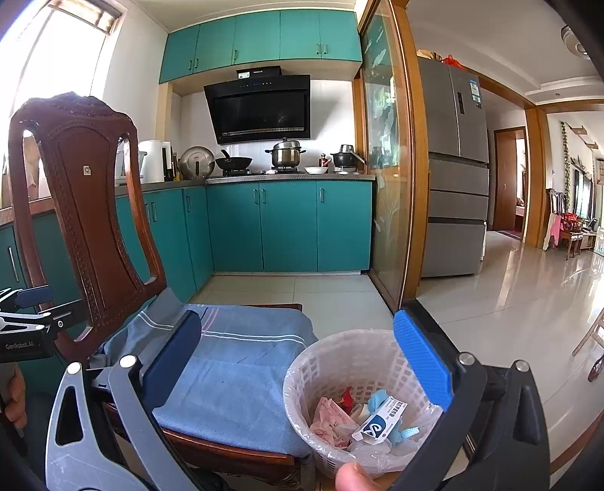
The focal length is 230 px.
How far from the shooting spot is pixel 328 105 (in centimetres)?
196.9

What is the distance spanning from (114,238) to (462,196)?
2.043m

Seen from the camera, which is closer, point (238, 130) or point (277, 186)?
point (277, 186)

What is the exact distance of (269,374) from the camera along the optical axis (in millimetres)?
362

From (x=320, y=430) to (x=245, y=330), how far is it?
0.277 meters

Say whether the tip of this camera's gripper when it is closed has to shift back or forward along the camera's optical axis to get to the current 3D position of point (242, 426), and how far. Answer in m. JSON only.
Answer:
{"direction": "forward", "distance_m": 0.122}

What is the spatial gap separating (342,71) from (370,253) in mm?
1682

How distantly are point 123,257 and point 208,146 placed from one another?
1991 millimetres

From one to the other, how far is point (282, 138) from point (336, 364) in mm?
2054

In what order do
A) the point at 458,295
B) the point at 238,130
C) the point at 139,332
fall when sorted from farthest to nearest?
the point at 238,130 → the point at 458,295 → the point at 139,332

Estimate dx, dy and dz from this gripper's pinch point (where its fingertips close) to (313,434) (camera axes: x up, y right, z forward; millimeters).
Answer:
(-189, 16, 80)

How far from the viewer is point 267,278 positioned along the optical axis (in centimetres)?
183.7

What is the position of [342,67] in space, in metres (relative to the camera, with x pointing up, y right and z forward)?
(1.572, 0.384, 1.588)

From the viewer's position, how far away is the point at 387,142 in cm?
133.8

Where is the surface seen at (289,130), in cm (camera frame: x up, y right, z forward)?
(105.3, -8.7, 196.1)

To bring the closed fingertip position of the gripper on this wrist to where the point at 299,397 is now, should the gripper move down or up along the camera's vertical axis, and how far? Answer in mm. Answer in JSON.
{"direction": "down", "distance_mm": 191}

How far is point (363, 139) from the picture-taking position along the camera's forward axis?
1891mm

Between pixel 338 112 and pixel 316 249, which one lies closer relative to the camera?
pixel 316 249

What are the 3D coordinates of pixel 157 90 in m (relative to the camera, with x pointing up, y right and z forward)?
(1.434, -1.303, 1.491)

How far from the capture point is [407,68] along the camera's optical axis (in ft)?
2.765

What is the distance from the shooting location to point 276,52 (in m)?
1.429

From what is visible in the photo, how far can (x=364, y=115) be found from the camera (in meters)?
1.781

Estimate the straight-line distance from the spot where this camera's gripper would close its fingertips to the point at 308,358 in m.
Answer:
0.260

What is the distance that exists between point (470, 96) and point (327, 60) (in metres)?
1.251

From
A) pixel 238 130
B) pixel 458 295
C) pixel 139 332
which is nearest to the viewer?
pixel 139 332

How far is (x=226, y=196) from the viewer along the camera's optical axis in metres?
1.687

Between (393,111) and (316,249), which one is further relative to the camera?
(316,249)
